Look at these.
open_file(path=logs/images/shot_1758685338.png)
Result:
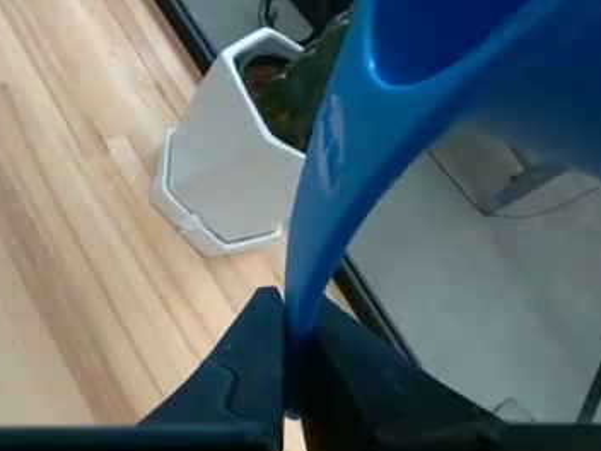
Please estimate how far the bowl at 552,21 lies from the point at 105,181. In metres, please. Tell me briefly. Around 0.42 m.
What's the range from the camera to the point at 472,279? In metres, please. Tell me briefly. 2.48 m from the camera.
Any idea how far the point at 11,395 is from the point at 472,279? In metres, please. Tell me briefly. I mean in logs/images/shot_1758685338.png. Straight line: 2.35 m.
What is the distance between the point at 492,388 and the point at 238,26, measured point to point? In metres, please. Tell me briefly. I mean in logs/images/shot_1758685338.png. Roughly 1.80 m in a straight line.
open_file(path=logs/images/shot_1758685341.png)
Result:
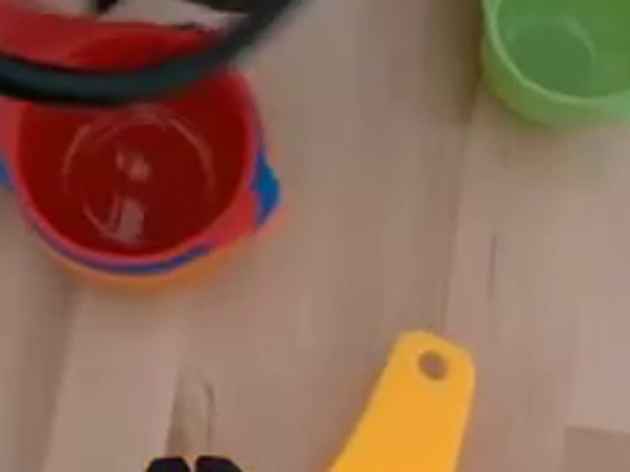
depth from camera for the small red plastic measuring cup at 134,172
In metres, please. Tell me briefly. Approximately 0.33 m.
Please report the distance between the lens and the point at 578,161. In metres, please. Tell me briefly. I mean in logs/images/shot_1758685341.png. About 0.37 m from the camera.
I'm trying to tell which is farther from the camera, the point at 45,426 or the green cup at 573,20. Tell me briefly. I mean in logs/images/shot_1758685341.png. That's the green cup at 573,20.
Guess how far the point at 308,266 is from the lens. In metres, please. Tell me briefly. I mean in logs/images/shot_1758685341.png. The depth is 0.34 m.
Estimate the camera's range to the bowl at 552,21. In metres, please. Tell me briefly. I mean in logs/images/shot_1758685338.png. I'd estimate 0.06 m.
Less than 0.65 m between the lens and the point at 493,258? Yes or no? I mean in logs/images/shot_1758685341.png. Yes
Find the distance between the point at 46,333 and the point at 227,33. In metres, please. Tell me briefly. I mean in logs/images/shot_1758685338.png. Close to 2.17 m.
